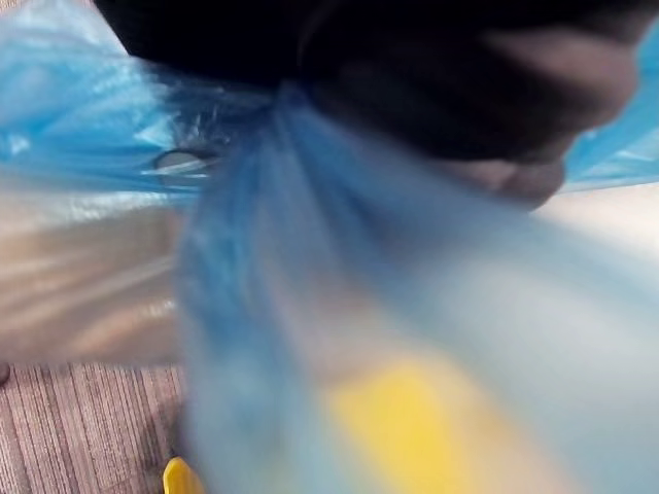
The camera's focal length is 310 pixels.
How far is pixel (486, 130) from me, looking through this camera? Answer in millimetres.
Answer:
About 63 mm
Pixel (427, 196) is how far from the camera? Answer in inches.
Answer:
About 3.1 in
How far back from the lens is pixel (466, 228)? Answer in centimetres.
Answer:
About 8.6 cm
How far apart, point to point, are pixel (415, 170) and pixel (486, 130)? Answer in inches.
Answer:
About 0.7 in
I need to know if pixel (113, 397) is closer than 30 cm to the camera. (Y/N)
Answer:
N
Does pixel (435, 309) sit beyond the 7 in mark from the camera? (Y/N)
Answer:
N
